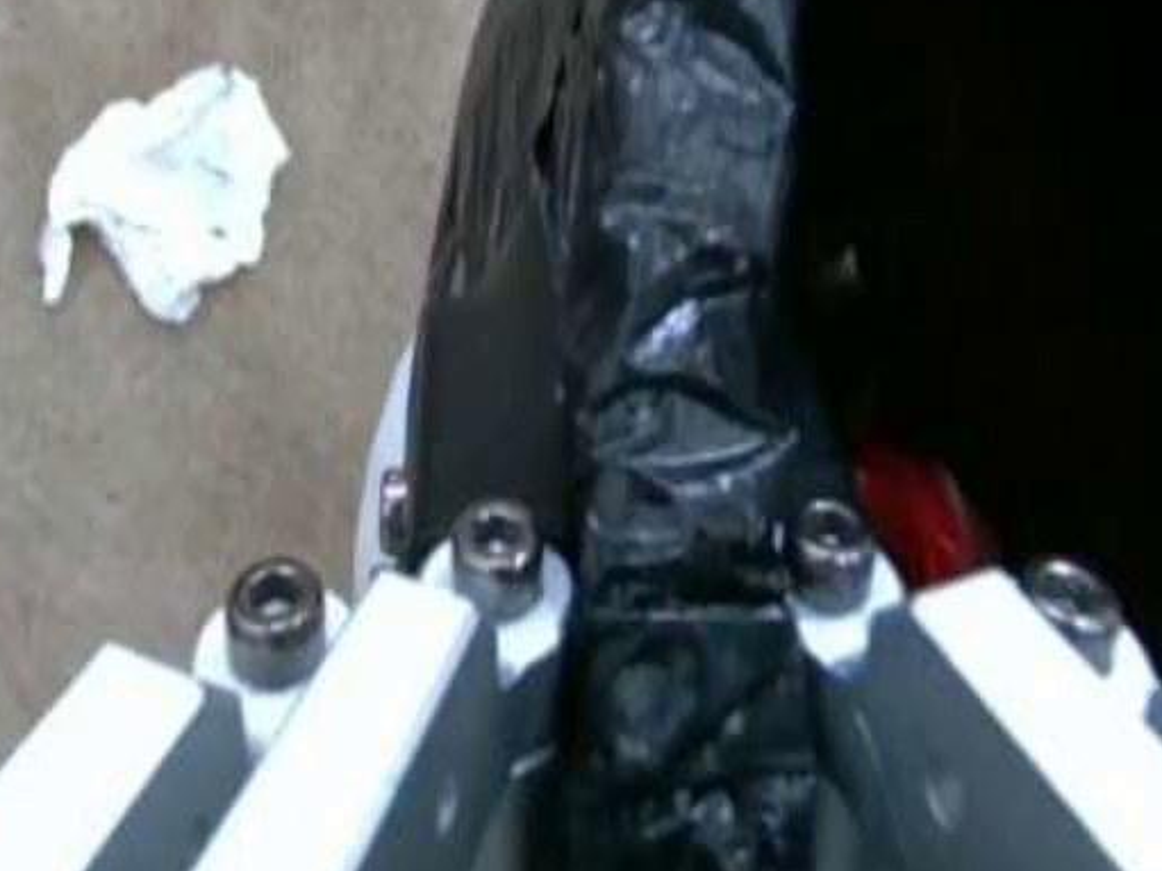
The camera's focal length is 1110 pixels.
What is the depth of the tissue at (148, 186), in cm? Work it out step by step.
Actual size ≈ 10.2 cm
Opposite edges: (54, 172), (269, 206)
Size in the image = √((269 - 54)² + (206 - 172)²) = 218 px
Depth = focal length · actual size / size in the image = 1110 · 10.2 / 218 = 51.9 cm
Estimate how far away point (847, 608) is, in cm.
9.4
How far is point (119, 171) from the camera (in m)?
0.527
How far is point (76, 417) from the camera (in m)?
0.496
